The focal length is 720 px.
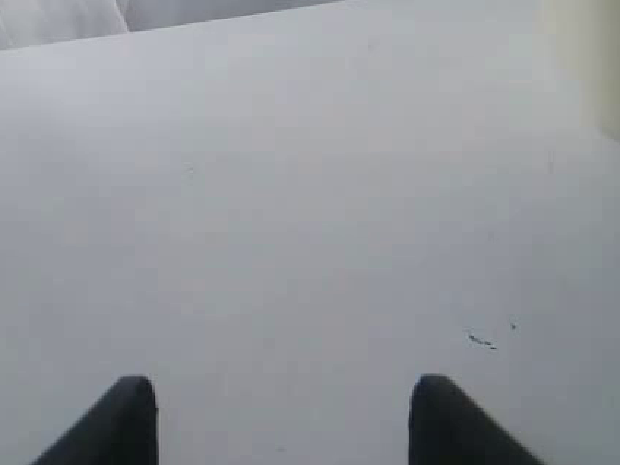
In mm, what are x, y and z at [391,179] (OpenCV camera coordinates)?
(50, -33, 445)

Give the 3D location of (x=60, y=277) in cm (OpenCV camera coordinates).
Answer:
(-15.0, 2.7, 42.5)

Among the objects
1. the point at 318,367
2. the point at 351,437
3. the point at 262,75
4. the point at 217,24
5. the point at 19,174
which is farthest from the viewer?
the point at 217,24

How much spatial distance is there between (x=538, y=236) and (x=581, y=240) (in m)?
0.020

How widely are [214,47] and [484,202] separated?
39.3 cm

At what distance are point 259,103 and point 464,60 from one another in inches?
6.35

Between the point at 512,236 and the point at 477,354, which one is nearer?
the point at 477,354

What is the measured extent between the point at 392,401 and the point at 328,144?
235 millimetres

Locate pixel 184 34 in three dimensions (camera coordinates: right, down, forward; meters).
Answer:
(-0.133, -0.210, 0.761)

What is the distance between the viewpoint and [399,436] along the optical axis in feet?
0.947

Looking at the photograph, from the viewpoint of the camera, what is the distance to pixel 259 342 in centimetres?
34.8

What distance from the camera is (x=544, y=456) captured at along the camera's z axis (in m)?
0.272

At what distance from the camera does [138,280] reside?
408 mm

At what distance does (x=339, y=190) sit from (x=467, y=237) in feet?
0.305

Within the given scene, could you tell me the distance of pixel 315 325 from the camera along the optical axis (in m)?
0.351

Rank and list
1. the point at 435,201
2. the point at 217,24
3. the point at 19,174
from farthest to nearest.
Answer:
1. the point at 217,24
2. the point at 19,174
3. the point at 435,201

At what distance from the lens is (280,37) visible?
0.689 m

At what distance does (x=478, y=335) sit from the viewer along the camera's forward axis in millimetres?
326

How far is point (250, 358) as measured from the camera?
33.9 centimetres

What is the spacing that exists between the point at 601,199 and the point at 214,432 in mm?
234

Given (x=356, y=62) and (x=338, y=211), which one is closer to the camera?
(x=338, y=211)

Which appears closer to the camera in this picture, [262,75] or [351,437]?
[351,437]

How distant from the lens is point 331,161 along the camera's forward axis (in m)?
0.478
